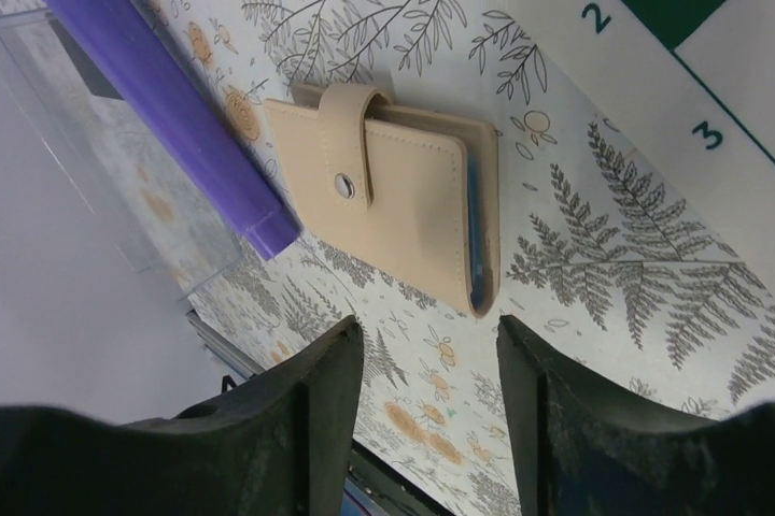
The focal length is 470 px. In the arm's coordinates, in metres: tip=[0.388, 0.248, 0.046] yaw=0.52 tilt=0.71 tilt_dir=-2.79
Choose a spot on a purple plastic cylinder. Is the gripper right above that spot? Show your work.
Purple plastic cylinder: pixel (107, 26)
Going straight down, the gripper lands at: (491, 263)
Error right in the picture ≈ -0.222 m
Error up in the picture ≈ 0.045 m
Picture right, in the arm's axes = (cos(yaw), sin(yaw)) = (cos(0.52), sin(0.52)) = (0.868, 0.497)
Picture up, in the arm's axes = (-sin(yaw), cos(yaw)) = (-0.497, 0.868)
Move = error right · picture right + error up · picture up = -0.222 · (0.868, 0.497) + 0.045 · (-0.497, 0.868) = (-0.215, -0.071) m
Target = tip + move = (0.388, 0.248) + (-0.215, -0.071) = (0.173, 0.177) m
Length of the move = √((-0.215)² + (-0.071)²) = 0.226 m
Lined up (within 0.02 m)? 0.226 ≥ 0.02, so no
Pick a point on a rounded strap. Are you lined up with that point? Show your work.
Rounded strap: pixel (347, 99)
Going straight down, the gripper lands at: (491, 263)
Error right in the picture ≈ -0.058 m
Error up in the picture ≈ 0.048 m
Picture right, in the arm's axes = (cos(yaw), sin(yaw)) = (cos(0.52), sin(0.52)) = (0.868, 0.497)
Picture up, in the arm's axes = (-sin(yaw), cos(yaw)) = (-0.497, 0.868)
Move = error right · picture right + error up · picture up = -0.058 · (0.868, 0.497) + 0.048 · (-0.497, 0.868) = (-0.074, 0.013) m
Target = tip + move = (0.388, 0.248) + (-0.074, 0.013) = (0.314, 0.261) m
Length of the move = √((-0.074)² + 0.013²) = 0.075 m
Lined up (within 0.02 m)? 0.075 ≥ 0.02, so no
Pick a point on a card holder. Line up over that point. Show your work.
Card holder: pixel (379, 158)
Going straight down, the gripper lands at: (491, 263)
Error right in the picture ≈ -0.042 m
Error up in the picture ≈ 0.032 m
Picture right, in the arm's axes = (cos(yaw), sin(yaw)) = (cos(0.52), sin(0.52)) = (0.868, 0.497)
Picture up, in the arm's axes = (-sin(yaw), cos(yaw)) = (-0.497, 0.868)
Move = error right · picture right + error up · picture up = -0.042 · (0.868, 0.497) + 0.032 · (-0.497, 0.868) = (-0.052, 0.007) m
Target = tip + move = (0.388, 0.248) + (-0.052, 0.007) = (0.336, 0.255) m
Length of the move = √((-0.052)² + 0.007²) = 0.052 m
Lined up already (within 0.02 m)? 0.052 ≥ 0.02, so no
